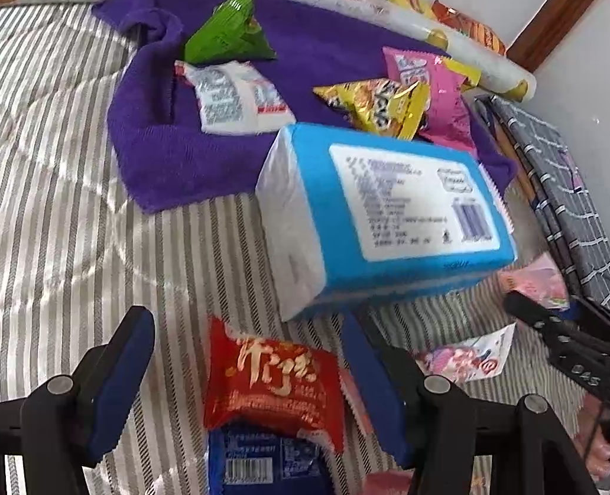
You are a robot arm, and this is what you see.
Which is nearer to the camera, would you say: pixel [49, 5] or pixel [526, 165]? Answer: pixel [49, 5]
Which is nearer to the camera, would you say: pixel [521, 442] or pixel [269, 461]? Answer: pixel [521, 442]
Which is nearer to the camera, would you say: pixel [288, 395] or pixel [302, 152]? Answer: pixel [288, 395]
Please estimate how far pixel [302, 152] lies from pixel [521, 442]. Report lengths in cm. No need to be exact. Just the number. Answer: 15
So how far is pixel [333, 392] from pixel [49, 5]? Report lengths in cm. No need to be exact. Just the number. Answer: 39
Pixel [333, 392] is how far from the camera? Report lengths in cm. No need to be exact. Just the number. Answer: 17
